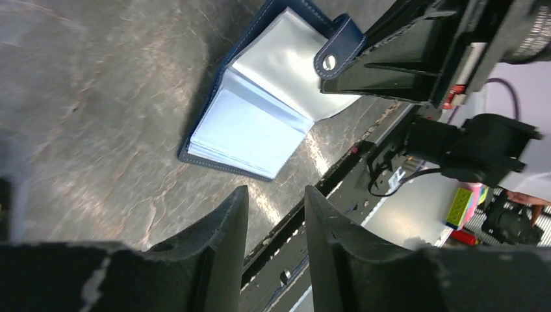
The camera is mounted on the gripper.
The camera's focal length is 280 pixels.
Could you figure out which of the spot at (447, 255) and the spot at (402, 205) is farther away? spot at (402, 205)
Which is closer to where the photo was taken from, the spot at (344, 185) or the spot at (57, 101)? spot at (57, 101)
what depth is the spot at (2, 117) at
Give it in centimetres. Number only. 15.5
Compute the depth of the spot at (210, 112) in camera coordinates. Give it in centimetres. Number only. 22.0
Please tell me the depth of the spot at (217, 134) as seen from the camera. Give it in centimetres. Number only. 23.1
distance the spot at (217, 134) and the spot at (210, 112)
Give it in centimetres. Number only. 2.0
